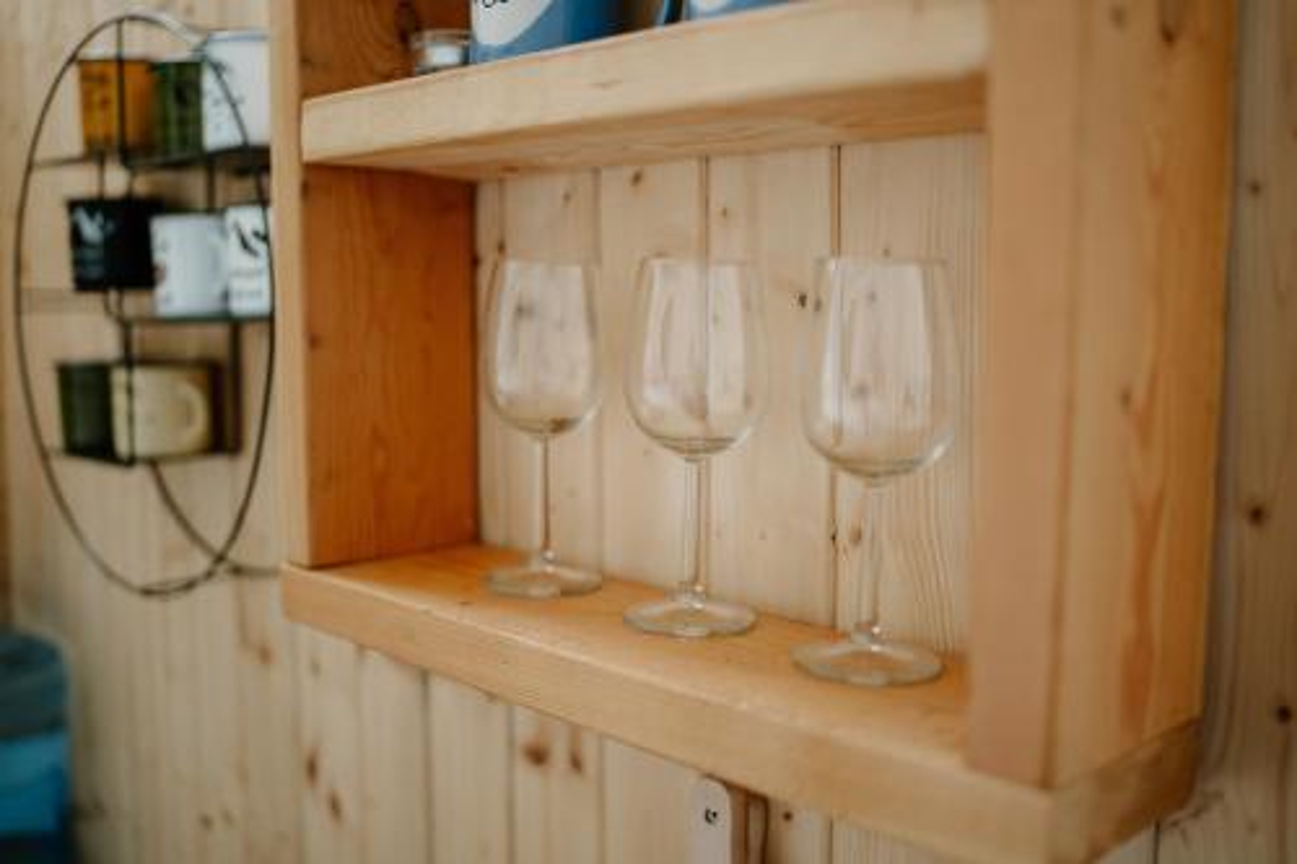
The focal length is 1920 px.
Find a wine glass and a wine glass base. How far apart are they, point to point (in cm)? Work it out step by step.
Wine glass: pixel (878, 424), depth ~ 89.8 cm
Wine glass base: pixel (870, 662), depth ~ 94.3 cm
Difference in the image plane ~ 11.7 cm
Depth difference = 94.3 - 89.8 = 4.5 cm
Distance = sqrt(difference in the image plane**2 + depth difference**2) = sqrt(11.7**2 + 4.5**2) = 12.5 cm
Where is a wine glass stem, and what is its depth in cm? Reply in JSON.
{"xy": [870, 574], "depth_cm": 97.6}
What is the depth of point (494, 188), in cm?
119.6
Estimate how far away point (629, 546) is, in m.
1.135
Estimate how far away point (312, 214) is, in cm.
110.8
